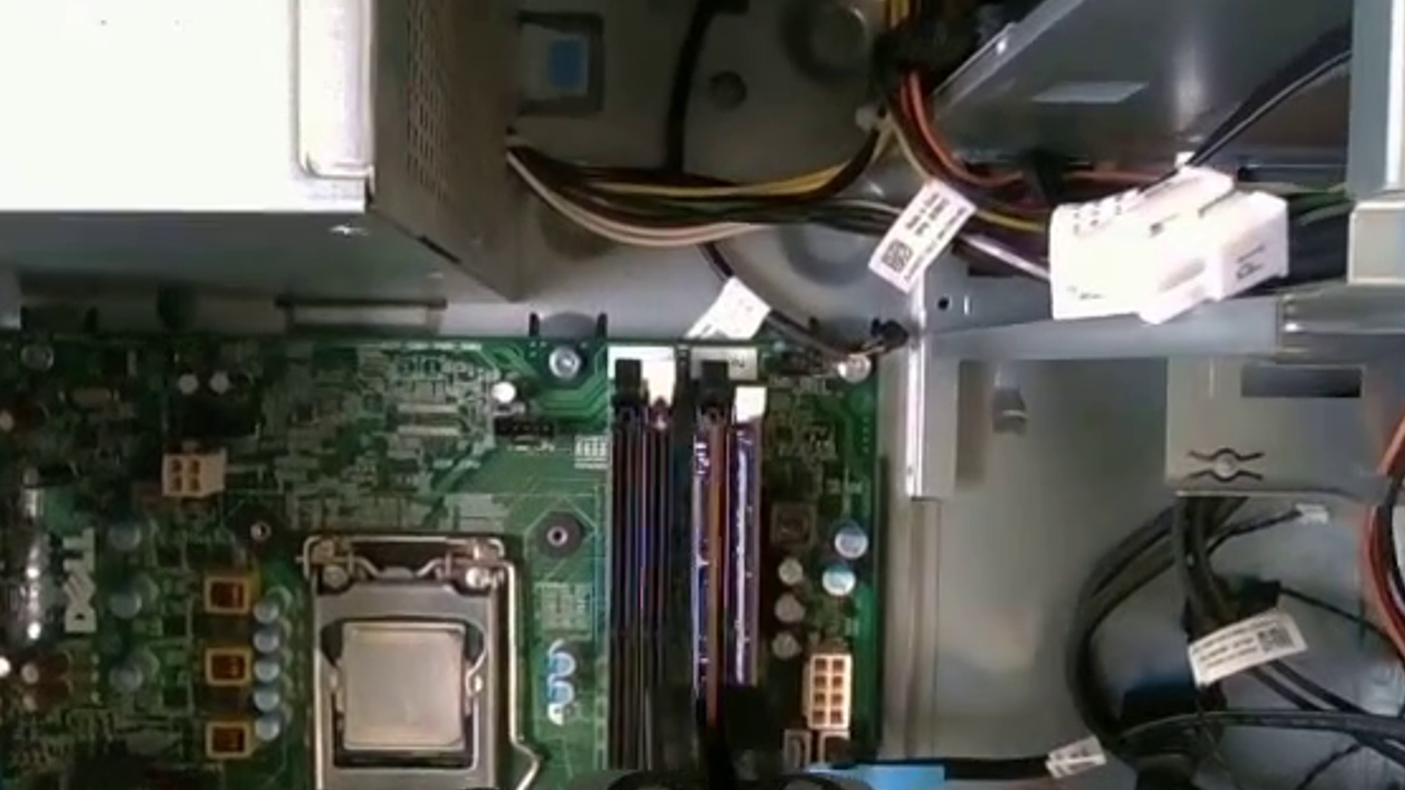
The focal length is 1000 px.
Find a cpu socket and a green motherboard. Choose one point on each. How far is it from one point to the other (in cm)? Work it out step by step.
Cpu socket: at (416, 631), depth ≈ 24.8 cm
Green motherboard: at (277, 583), depth ≈ 25.1 cm
Offset in the image plane ≈ 3.7 cm
Depth offset = 25.1 − 24.8 = 0.3 cm
Total distance = √(offset in the image plane² + depth offset²) = √(3.7² + 0.3²) = 3.7 cm
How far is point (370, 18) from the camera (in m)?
0.11
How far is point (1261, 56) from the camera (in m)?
0.17
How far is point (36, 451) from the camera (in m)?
0.25
